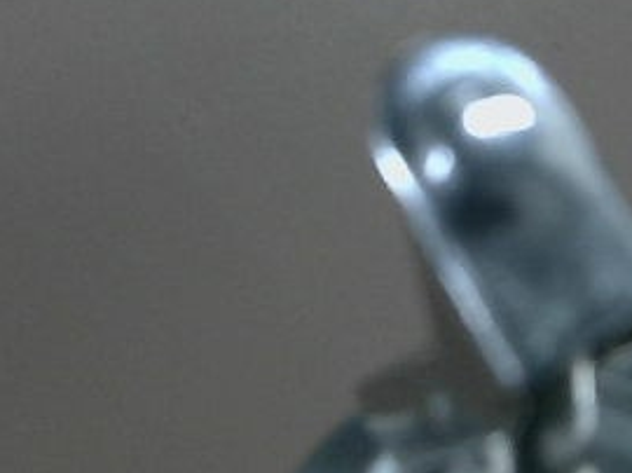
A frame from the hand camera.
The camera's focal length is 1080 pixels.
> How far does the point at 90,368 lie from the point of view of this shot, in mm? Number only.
321
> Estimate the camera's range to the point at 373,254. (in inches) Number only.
12.8
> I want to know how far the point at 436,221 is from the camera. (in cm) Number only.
12.4
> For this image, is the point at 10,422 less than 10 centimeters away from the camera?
No
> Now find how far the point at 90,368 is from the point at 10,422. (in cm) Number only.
2.5
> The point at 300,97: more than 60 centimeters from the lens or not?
No
